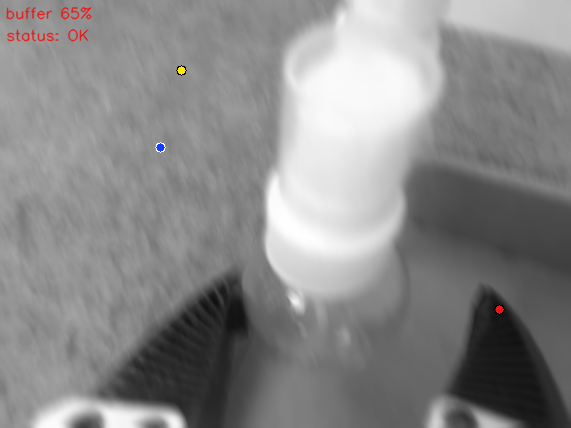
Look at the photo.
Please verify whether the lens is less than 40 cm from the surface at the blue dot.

yep

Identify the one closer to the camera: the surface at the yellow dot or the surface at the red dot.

the surface at the red dot

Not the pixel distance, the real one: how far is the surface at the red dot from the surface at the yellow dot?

about 27.9 cm

